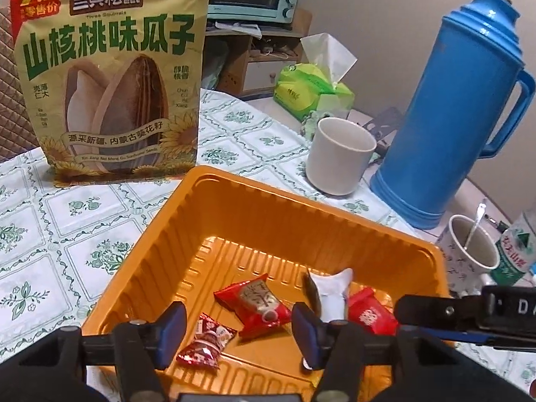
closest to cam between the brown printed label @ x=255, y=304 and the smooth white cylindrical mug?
It's the brown printed label.

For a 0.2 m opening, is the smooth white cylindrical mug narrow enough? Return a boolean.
true

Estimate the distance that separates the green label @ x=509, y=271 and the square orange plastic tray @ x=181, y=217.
~0.402 m

